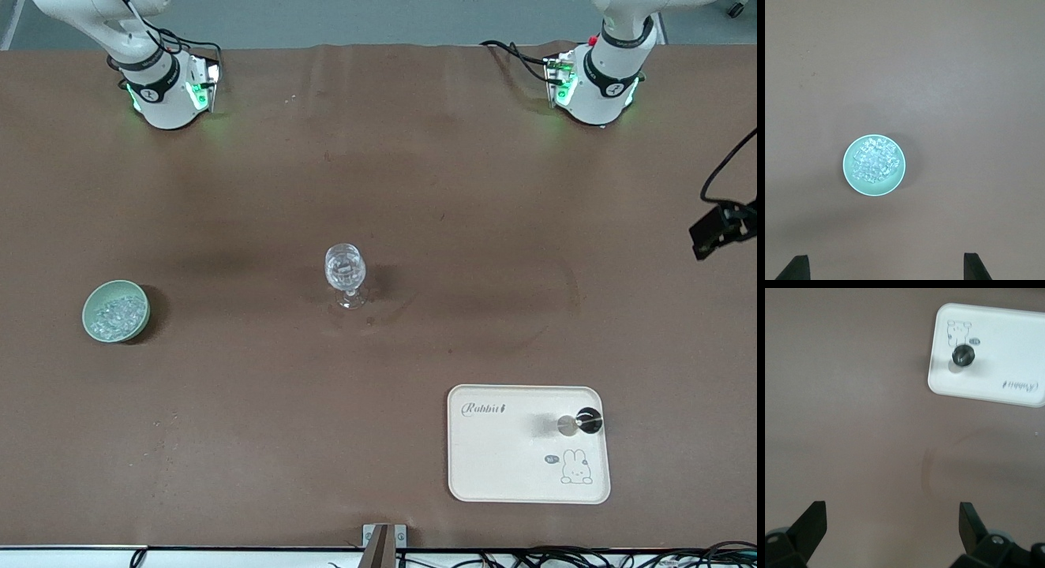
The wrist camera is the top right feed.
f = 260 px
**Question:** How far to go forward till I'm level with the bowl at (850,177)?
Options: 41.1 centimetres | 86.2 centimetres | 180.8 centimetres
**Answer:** 41.1 centimetres

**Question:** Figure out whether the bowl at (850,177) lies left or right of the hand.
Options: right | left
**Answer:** left

